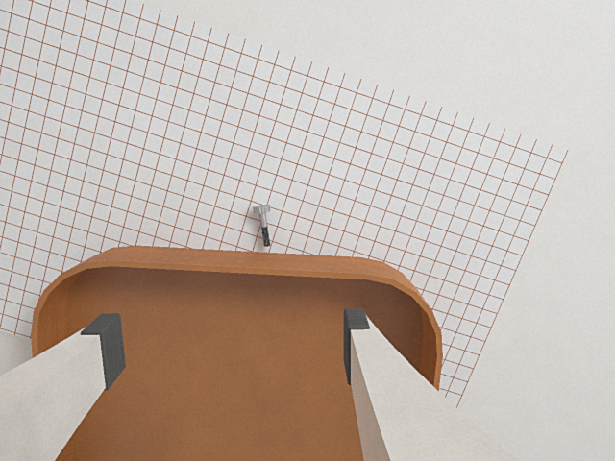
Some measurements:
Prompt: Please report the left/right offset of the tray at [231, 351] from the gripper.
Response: Left by 3.1 centimetres

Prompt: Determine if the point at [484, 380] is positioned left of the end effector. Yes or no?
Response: No

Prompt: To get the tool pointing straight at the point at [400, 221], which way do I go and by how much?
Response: Right by 9.3 centimetres / up by 0.7 centimetres

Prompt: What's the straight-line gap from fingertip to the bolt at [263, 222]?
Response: 17.3 centimetres

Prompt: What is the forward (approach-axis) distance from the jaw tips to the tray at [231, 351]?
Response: 17.8 centimetres

